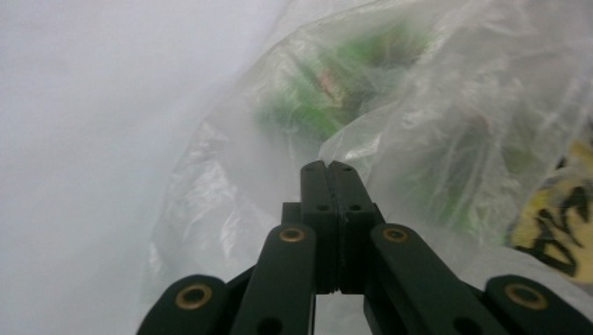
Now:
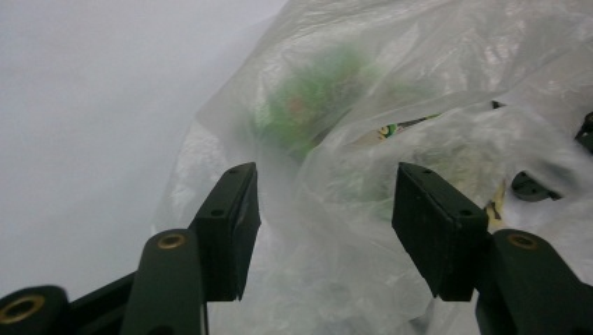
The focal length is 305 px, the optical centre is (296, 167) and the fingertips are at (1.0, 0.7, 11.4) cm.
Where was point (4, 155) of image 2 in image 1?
out of view
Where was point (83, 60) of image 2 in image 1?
[70, 42]
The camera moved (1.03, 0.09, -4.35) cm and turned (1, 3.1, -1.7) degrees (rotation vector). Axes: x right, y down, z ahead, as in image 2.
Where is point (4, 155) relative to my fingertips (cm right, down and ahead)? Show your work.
Match in image 1: out of view, so can't triangulate
Estimated depth ≈ 18.5 cm
Right of the camera ≈ -17.9 cm
Down from the camera ≈ -0.7 cm
From the fingertips = (right, down, depth) - fingertips = (-17.9, -0.7, 18.5) - (1.0, 0.7, 11.4) = (-18.9, -1.4, 7.1) cm
Between the fingers? no
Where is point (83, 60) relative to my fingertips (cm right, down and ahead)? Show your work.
Match in image 1: (70, 42)
Lens distortion: small
With the camera's turn undone = (70, 42) rotated by (-1, -3.1, 1.7) degrees = (49, 36)
Disparity in x = 49 - 83 = -34 px
Pixels from centre = 49 - 296 = -247 px
Depth = (focal length * move right - pixels from centre * move ahead) / disparity = (305 * 1.03 - (-247) * (-4.35)) / (-34) = (314.15 - 1074.45) / (-34) = -760.3 / (-34) = 22.4 cm
Right of the camera ≈ -15.8 cm
Down from the camera ≈ -8.0 cm
From the fingertips = (right, down, depth) - fingertips = (-15.8, -8.0, 22.4) - (1.0, 0.7, 11.4) = (-16.8, -8.7, 11.0) cm
Between the fingers? no
